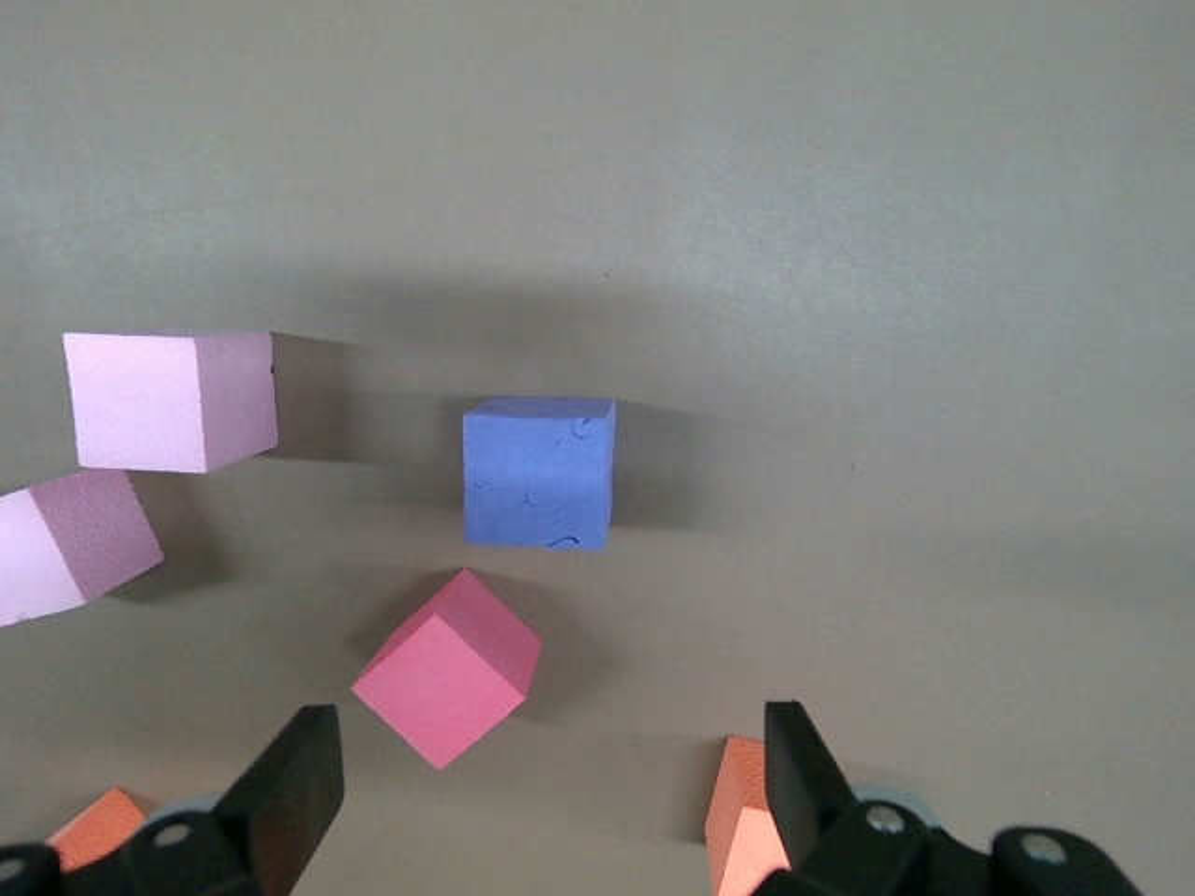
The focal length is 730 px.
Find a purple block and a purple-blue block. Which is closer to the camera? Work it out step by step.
Purple block: at (77, 536), depth: about 34.2 cm
Purple-blue block: at (536, 452), depth: about 30.9 cm
Compare the depths: 30.9 < 34.2
Closer: purple-blue block
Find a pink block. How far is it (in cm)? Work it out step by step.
Pixel: (454, 671)
Opposite edges: (396, 730), (511, 613)
Span in the image = sqrt((511 - 396)^2 + (730 - 613)^2) = 164 px
True span: about 7.9 cm
Distance = focal length * true span / span in the image = 730 * 7.9 / 164 = 35.2 cm
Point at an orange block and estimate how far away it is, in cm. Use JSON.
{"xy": [740, 829], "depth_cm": 34.3}
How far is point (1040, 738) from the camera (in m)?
0.387
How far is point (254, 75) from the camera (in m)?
0.338
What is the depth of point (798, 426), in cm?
35.9
